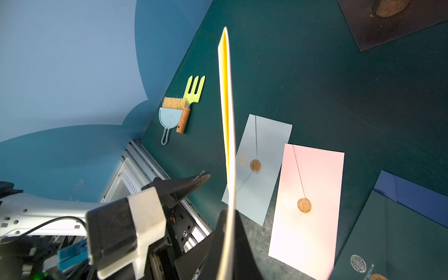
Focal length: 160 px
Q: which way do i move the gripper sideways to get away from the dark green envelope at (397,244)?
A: left
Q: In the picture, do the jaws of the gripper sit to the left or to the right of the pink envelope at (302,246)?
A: left
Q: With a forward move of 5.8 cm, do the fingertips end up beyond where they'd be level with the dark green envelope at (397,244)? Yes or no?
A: no
